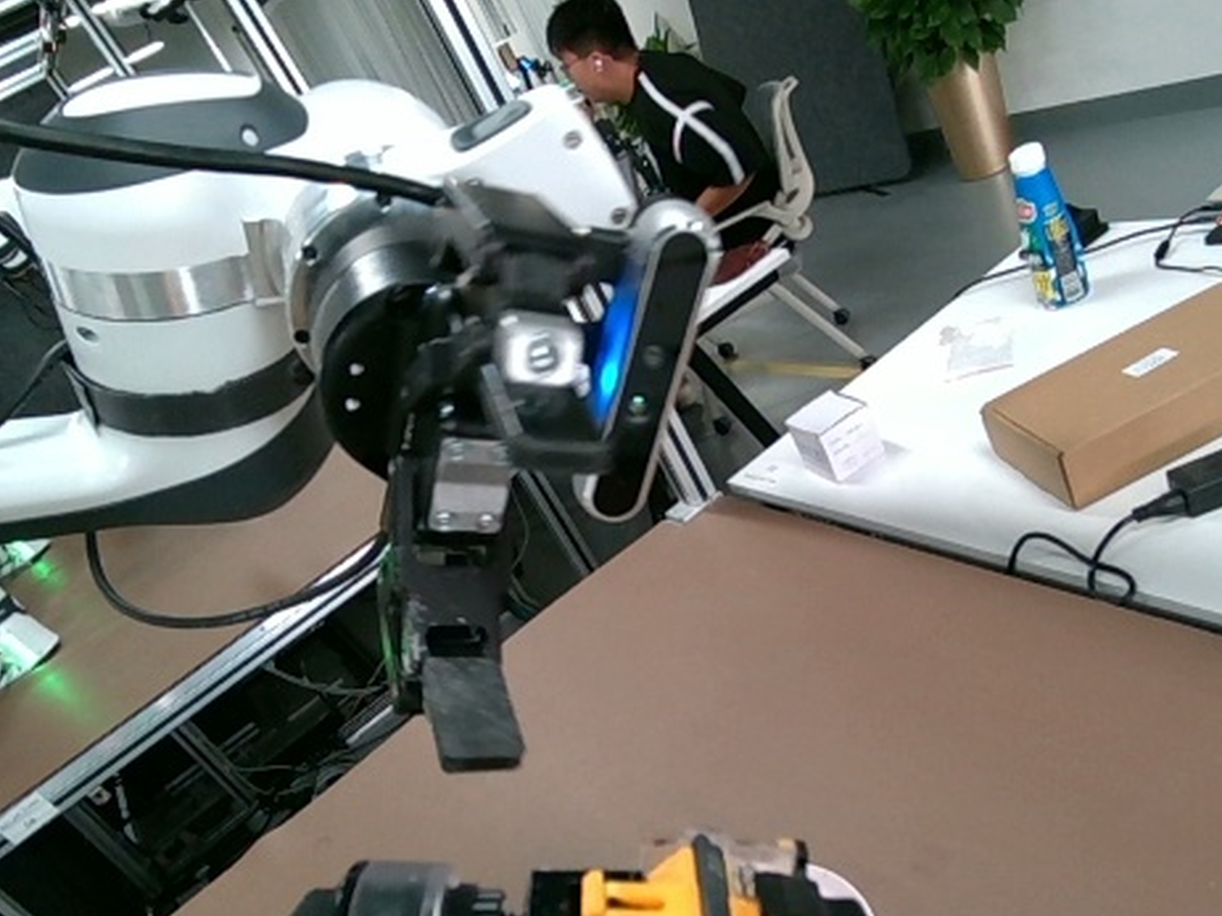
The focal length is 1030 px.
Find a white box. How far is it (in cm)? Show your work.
Position in the image: (832, 431)
Opposite edges: (813, 399), (858, 471)
Apparent span = √((858 - 813)² + (471 - 399)²) = 85 px
Actual span ≈ 10.8 cm
Distance = focal length · actual span / apparent span = 1030 · 10.8 / 85 = 130.9 cm
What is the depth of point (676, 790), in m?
0.920
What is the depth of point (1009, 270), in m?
1.497
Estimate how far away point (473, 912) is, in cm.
13.8
